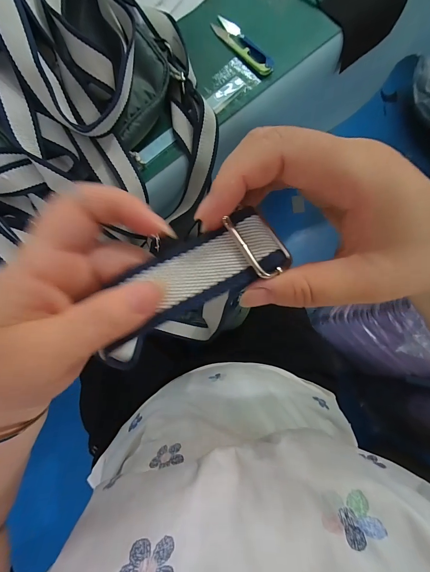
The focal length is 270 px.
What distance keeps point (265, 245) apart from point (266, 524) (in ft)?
0.666

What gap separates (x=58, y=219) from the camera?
0.397ft

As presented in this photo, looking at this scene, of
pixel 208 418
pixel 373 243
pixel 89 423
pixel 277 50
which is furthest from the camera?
pixel 89 423

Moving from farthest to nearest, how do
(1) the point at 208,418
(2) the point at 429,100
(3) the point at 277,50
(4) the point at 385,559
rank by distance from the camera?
(2) the point at 429,100, (3) the point at 277,50, (1) the point at 208,418, (4) the point at 385,559

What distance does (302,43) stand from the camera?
1.232ft

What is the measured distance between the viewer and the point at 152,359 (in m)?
0.493

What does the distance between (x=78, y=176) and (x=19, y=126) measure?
6.7 centimetres

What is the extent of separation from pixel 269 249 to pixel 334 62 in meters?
0.469

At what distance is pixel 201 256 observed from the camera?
13.4 cm

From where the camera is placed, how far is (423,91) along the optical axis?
1040 millimetres

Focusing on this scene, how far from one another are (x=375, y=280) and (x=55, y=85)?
0.360m

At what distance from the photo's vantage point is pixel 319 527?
0.187 m

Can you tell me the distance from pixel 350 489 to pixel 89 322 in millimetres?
206

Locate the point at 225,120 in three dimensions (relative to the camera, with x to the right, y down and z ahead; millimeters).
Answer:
(14, -224, 370)

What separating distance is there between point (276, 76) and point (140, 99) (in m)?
0.190

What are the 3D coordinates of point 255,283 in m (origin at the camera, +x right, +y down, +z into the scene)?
(0.020, -0.001, 0.133)

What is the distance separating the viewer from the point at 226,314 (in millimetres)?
429

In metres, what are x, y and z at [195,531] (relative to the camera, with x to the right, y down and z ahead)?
(-0.014, 0.176, 0.195)

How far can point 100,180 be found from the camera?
33.0 centimetres

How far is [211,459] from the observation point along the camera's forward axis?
9.22 inches

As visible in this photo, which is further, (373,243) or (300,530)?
(300,530)

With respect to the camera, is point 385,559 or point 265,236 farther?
point 385,559

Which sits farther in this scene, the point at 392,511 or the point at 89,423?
the point at 89,423
